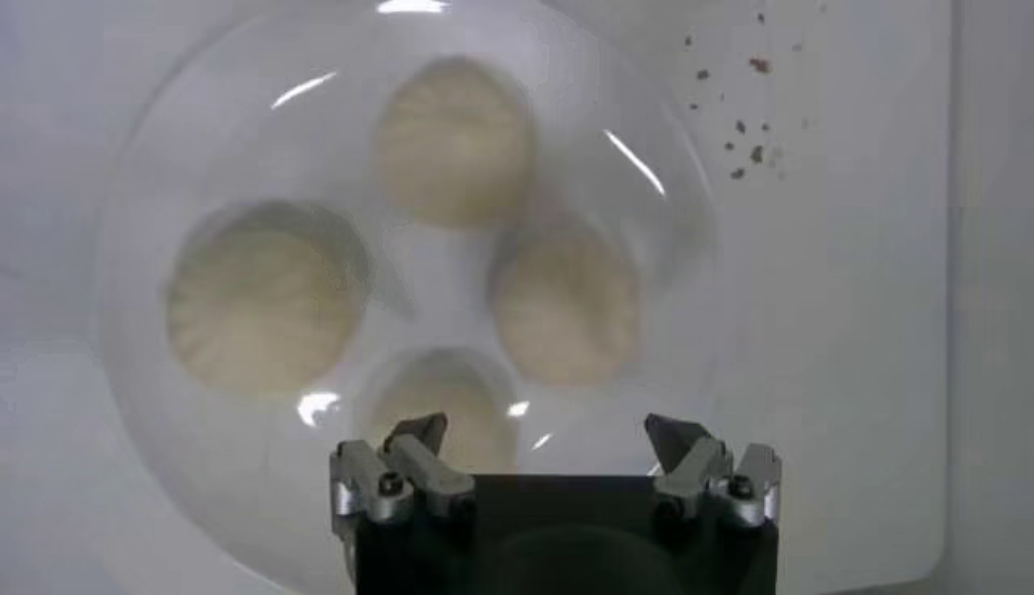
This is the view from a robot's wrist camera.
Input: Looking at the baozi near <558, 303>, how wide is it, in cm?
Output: About 8.5 cm.
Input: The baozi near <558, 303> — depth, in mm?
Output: About 306 mm.
